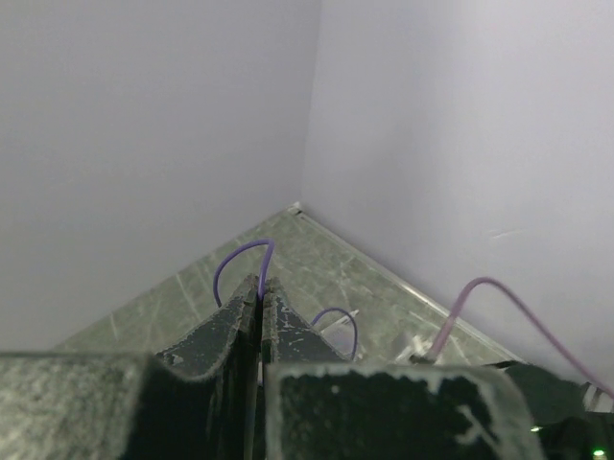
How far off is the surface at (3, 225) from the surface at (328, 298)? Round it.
It comes to 58 cm.

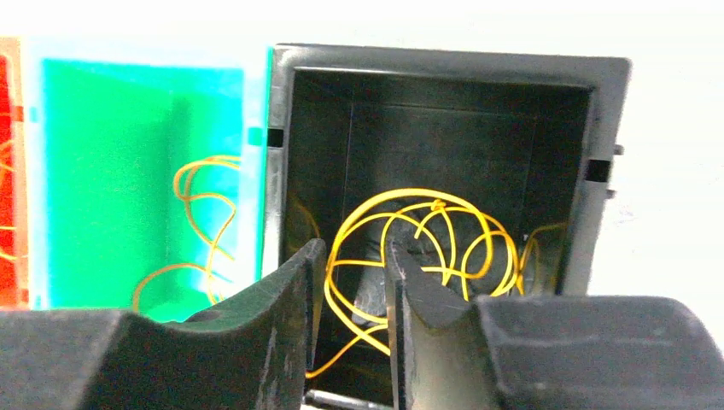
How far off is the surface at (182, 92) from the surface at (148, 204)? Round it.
It comes to 7 cm.

